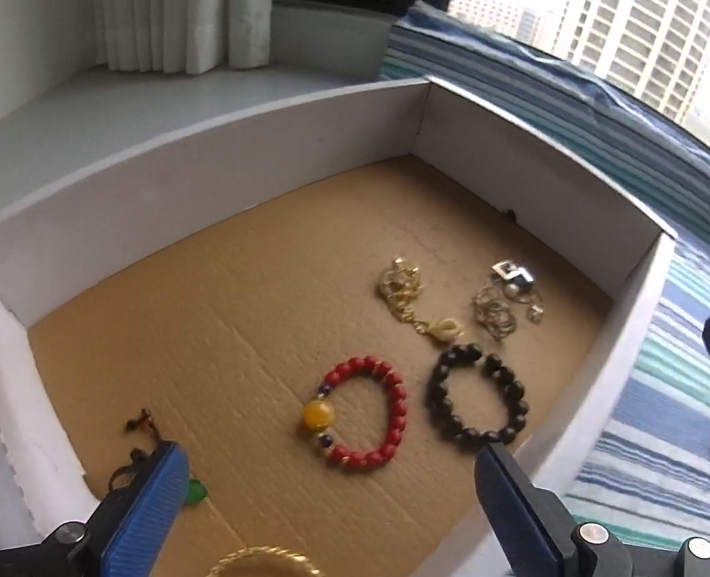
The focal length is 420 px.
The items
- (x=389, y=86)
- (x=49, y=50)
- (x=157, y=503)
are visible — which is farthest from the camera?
(x=49, y=50)

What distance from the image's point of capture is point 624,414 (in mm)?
279

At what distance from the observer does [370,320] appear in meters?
0.300

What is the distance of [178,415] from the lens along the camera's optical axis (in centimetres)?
22.6

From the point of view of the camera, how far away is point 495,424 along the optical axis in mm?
256

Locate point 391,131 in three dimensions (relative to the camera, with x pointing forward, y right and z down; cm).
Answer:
(43.9, 4.2, -17.4)

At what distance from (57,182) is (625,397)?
45.9cm

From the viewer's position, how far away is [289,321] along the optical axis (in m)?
0.288

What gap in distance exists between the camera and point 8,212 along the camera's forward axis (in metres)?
0.193

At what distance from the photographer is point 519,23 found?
2.133 feet

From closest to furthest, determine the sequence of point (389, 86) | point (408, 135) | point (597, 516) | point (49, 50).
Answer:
point (597, 516)
point (389, 86)
point (408, 135)
point (49, 50)

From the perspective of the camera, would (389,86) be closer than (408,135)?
Yes

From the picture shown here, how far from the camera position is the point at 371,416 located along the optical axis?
247 mm

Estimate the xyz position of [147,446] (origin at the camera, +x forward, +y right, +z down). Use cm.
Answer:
(20.8, -12.1, 9.0)

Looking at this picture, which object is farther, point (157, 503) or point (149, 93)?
point (149, 93)

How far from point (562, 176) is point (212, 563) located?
421 millimetres

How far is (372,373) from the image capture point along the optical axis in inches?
10.56

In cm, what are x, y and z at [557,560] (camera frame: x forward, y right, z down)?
(6.0, 4.0, 5.0)

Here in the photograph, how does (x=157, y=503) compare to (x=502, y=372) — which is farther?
(x=502, y=372)

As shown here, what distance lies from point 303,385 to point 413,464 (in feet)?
0.276

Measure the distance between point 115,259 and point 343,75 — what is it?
1.848 ft

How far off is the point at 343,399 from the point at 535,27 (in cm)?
79.1

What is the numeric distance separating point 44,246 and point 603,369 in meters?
0.344
